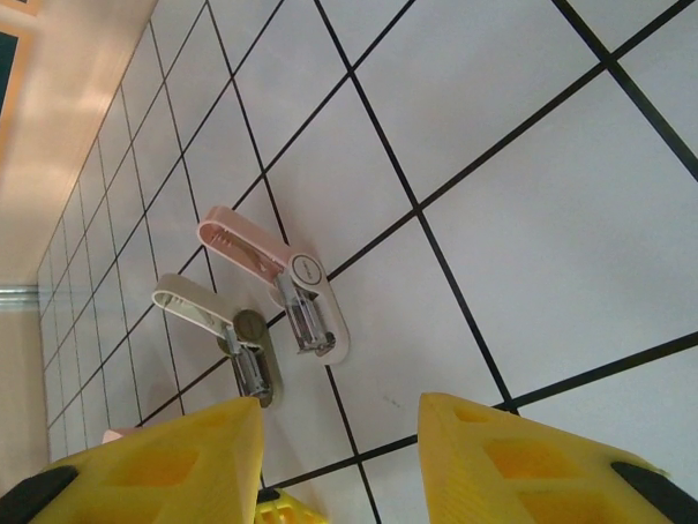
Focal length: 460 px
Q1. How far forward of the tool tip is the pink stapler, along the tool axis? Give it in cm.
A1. 16.2cm.

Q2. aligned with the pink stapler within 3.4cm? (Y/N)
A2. N.

